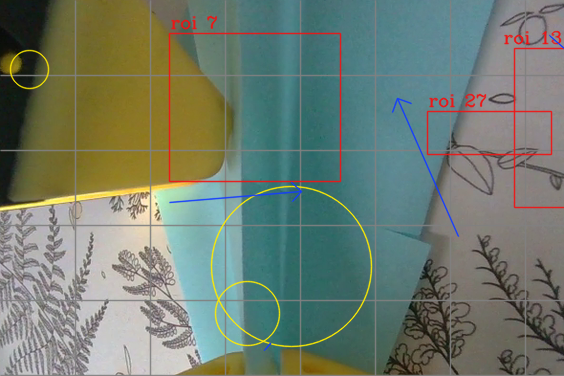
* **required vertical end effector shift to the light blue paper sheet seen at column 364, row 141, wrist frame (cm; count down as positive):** -5.3
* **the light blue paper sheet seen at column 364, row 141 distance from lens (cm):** 8.8
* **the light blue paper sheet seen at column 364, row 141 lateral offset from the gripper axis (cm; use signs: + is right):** 2.3
